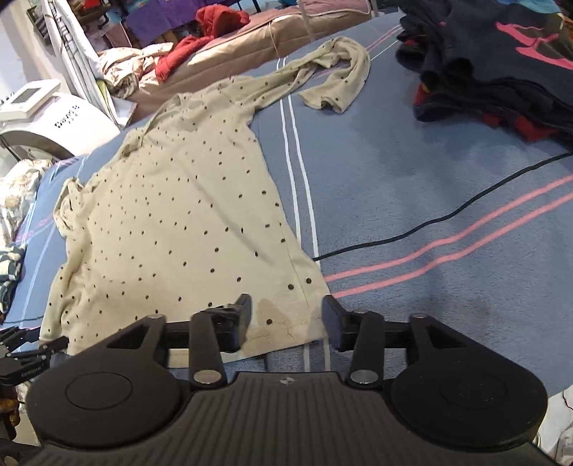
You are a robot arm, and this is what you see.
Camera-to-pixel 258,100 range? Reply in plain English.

Looks like 0.364 m.

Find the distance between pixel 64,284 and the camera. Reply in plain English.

Its depth is about 0.292 m.

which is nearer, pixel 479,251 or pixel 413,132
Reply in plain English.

pixel 479,251

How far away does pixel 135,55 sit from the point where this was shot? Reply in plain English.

About 1.066 m from the camera.

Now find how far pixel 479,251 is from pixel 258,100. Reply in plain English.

~0.348 m

